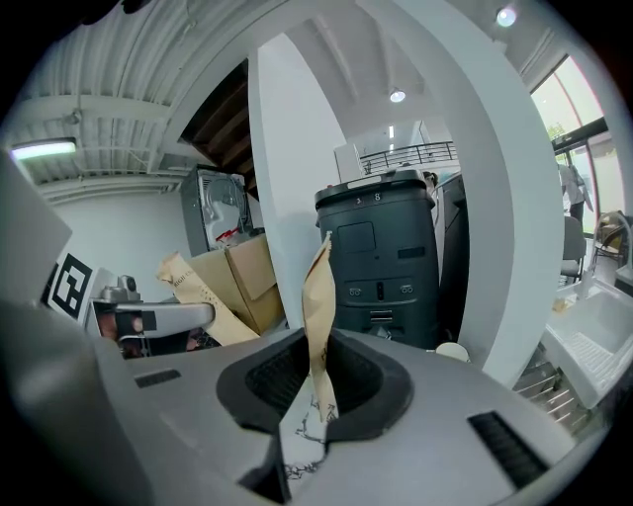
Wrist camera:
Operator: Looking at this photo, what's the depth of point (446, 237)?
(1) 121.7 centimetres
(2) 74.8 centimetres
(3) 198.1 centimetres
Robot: (2)
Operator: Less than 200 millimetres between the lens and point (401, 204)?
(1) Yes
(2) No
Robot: (2)
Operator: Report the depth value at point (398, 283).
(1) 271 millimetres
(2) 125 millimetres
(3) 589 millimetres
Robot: (3)
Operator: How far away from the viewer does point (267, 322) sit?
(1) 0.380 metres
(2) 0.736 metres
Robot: (2)
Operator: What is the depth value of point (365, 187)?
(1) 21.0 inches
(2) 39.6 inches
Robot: (1)
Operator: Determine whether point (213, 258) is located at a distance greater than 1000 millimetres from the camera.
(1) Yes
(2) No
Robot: (2)
